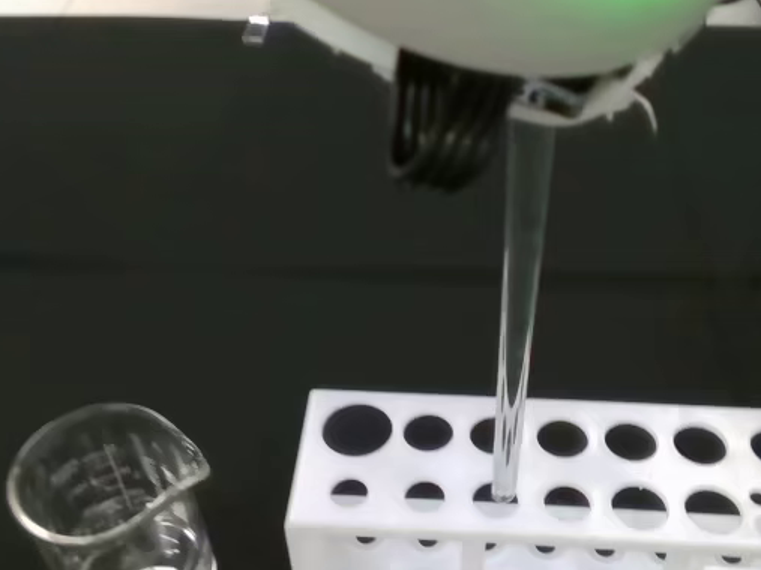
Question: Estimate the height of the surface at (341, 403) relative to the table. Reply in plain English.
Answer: Its height is 8.9 centimeters.

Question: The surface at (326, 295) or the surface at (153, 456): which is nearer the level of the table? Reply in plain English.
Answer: The surface at (326, 295) is lower.

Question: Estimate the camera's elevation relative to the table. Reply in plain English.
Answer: The camera is at 39.9 centimeters.

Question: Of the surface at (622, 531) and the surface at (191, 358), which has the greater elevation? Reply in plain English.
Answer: It's the surface at (622, 531).

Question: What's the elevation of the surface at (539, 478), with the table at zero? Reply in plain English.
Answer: Its height is 8.9 centimeters.

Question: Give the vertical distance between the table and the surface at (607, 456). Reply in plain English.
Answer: It's 9.0 centimeters up.

